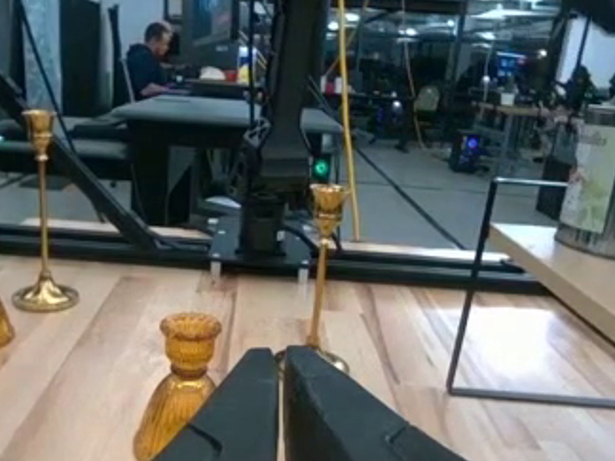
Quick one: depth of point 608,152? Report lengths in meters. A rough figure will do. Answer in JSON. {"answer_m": 0.41}
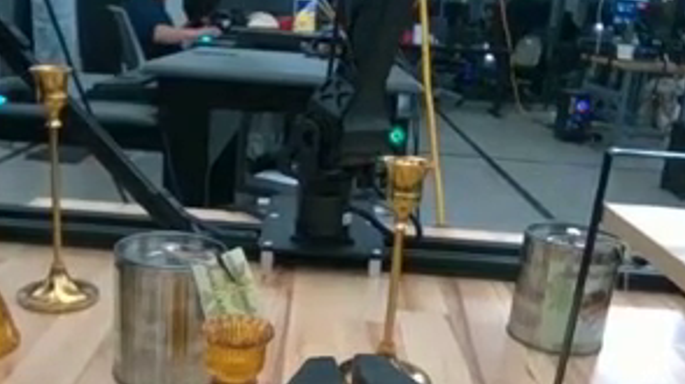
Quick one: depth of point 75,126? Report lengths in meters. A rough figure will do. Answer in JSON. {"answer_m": 0.73}
